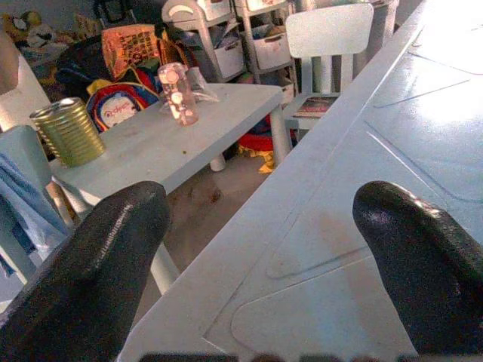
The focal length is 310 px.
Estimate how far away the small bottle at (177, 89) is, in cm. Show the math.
Actual span ~ 18.5 cm
Edge pixels: (170, 63), (187, 124)
Span in pixels = sqrt((187 - 170)**2 + (124 - 63)**2) = 63 px
Depth = focal length * actual span / span in pixels = 310 * 18.5 / 63 = 91.0 cm
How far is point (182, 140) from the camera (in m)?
0.902
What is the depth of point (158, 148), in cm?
89.5
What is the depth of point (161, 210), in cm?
9.7
